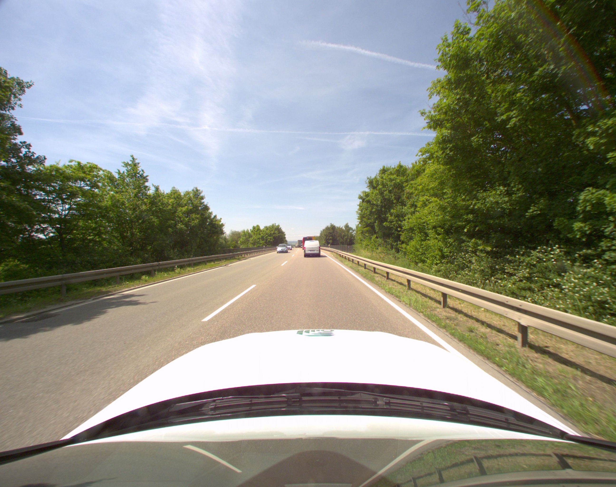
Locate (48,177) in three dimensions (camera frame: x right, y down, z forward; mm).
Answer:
(-11787, -2826, 10299)

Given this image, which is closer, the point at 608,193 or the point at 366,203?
the point at 608,193

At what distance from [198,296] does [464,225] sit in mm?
9542

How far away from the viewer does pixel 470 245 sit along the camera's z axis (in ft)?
27.2

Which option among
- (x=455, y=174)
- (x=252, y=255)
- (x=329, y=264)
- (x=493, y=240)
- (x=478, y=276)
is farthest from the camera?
(x=252, y=255)

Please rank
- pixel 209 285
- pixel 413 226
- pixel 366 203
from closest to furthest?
pixel 209 285 < pixel 413 226 < pixel 366 203

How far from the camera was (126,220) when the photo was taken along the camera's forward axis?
47.2ft

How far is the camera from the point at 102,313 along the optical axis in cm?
546

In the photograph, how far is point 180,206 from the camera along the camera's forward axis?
76.0ft

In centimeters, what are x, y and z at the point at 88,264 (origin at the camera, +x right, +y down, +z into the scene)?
(-1114, 107, 1145)

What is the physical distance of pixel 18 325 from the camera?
4.61 meters

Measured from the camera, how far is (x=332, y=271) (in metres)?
12.3

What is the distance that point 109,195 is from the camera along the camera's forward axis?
13322 mm

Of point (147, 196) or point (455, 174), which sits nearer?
point (455, 174)

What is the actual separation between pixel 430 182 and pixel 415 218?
2.82 metres

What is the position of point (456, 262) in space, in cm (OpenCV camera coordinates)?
(549, 77, 878)

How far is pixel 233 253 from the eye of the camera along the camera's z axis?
80.5ft

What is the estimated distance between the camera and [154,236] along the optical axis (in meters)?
16.3

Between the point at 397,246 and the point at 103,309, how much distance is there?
46.8ft

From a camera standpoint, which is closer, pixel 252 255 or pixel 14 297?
pixel 14 297

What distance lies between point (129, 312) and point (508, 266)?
10.0m

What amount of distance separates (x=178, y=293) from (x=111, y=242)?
10500 mm

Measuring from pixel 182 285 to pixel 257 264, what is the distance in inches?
373
